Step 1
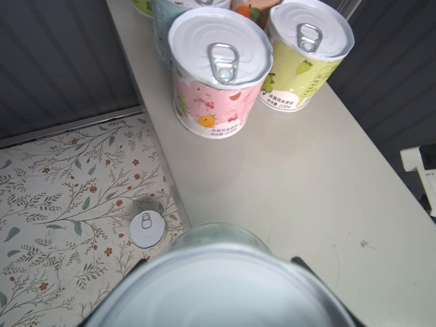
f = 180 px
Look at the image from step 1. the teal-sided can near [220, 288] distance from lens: 60 millimetres.
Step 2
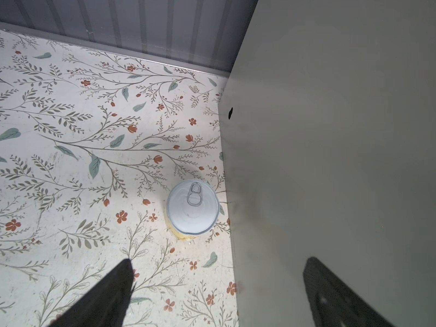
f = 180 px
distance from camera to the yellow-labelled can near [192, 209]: 255 millimetres.
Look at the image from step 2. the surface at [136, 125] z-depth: 349 millimetres.
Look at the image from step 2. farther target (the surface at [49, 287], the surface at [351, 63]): The surface at [49, 287].
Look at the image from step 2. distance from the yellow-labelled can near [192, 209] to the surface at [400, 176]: 214 millimetres.
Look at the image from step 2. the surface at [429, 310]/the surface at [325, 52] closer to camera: The surface at [429, 310].
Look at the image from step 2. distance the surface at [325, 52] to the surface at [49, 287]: 377 millimetres.
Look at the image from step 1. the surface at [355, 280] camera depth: 143 millimetres.
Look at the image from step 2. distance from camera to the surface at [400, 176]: 93 millimetres.
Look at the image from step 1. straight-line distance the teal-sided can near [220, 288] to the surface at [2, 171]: 658 millimetres.
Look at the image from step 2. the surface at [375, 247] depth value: 103 millimetres.
